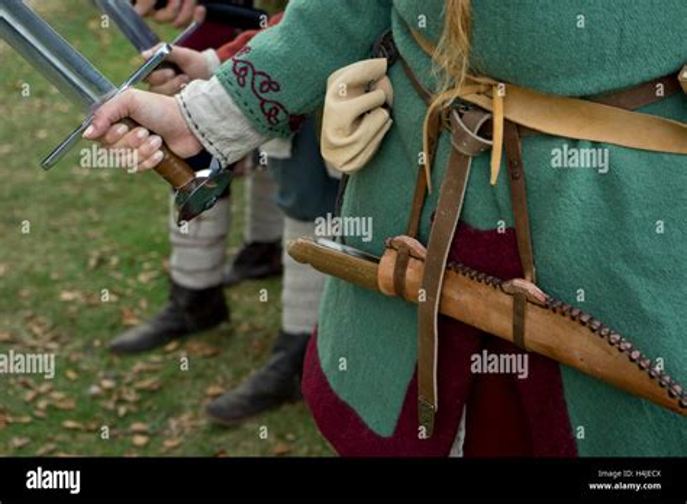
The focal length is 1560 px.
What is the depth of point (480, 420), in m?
1.93
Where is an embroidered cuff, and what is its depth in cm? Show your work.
Pixel: (218, 120)
Edge pixels: (187, 86), (245, 154)
Size in pixels = sqrt((245 - 187)^2 + (154 - 86)^2) = 89 px
Actual size ≈ 11.0 cm
Distance from the camera = focal length * actual size / size in pixels = 1560 * 11.0 / 89 = 192.8 cm
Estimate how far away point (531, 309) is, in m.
1.75
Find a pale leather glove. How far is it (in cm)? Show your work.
Pixel: (355, 115)
Edge pixels: (341, 171), (370, 60)
Size in pixels = sqrt((370 - 341)^2 + (171 - 60)^2) = 115 px
Actual size ≈ 13.7 cm
Distance from the camera = focal length * actual size / size in pixels = 1560 * 13.7 / 115 = 185.8 cm
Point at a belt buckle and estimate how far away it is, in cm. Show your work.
Pixel: (470, 129)
Edge pixels: (463, 103), (476, 155)
Size in pixels = sqrt((476 - 463)^2 + (155 - 103)^2) = 54 px
Actual size ≈ 6.1 cm
Distance from the camera = focal length * actual size / size in pixels = 1560 * 6.1 / 54 = 176.2 cm
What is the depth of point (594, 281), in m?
1.73
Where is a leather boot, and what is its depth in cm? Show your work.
Pixel: (176, 319)
Edge pixels: (110, 351), (223, 296)
Size in pixels = sqrt((223 - 110)^2 + (351 - 296)^2) = 126 px
Actual size ≈ 27.0 cm
Distance from the camera = focal length * actual size / size in pixels = 1560 * 27.0 / 126 = 334.3 cm
